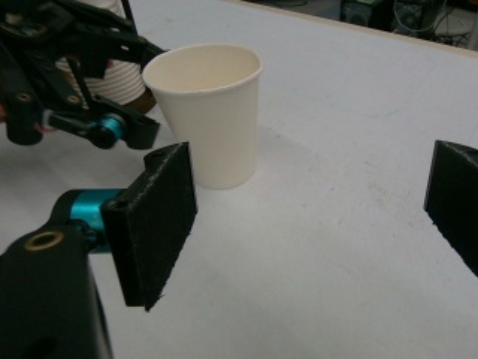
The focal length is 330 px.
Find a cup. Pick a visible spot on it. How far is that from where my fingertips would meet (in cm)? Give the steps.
Where the fingertips would meet: pixel (310, 198), depth ~ 11.2 cm
Cup: pixel (200, 78), depth ~ 24.5 cm
Forward = object depth - fingertip depth = 24.5 - 11.2 = 13.3 cm
Right of the fingertips ~ -7.2 cm
Down from the fingertips ~ -8.2 cm
Total distance = sqrt(forward**2 + right**2 + down**2) = sqrt(13.3**2 + (-7.2)**2 + (-8.2)**2) = 17.2 cm
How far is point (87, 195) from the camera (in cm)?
8.2
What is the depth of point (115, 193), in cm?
8.2
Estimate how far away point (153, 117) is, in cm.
33.5
